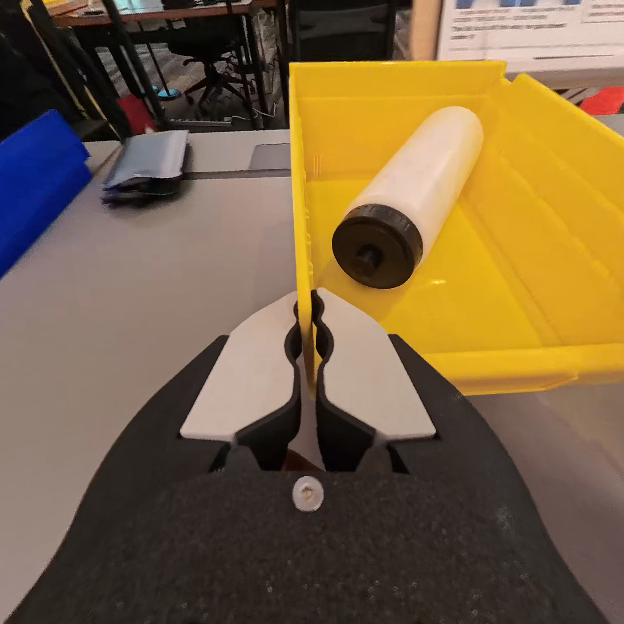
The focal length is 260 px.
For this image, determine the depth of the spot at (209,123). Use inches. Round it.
~85 in
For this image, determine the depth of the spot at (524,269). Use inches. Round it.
~9 in
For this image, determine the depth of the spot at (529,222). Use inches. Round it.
~9 in
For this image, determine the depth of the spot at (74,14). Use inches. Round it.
~62 in
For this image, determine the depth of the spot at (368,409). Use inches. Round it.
~3 in
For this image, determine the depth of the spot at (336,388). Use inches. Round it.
~3 in
